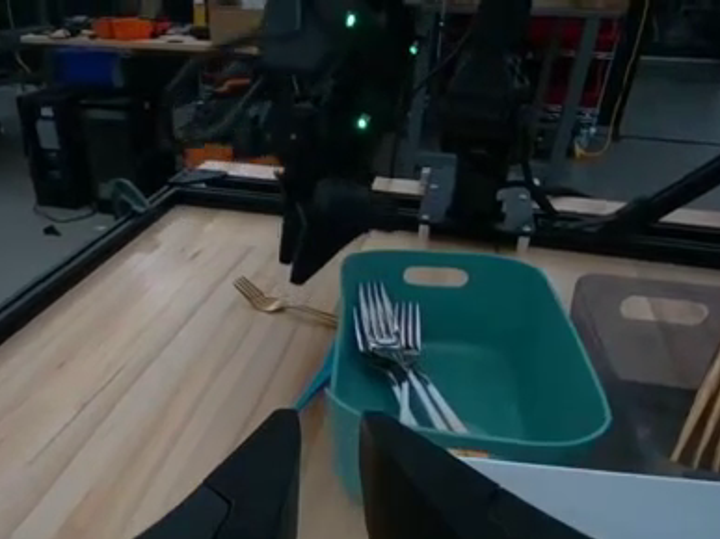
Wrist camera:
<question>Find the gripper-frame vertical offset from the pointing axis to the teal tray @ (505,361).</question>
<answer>down: 11.6 cm</answer>
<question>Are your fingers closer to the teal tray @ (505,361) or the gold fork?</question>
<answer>teal tray</answer>
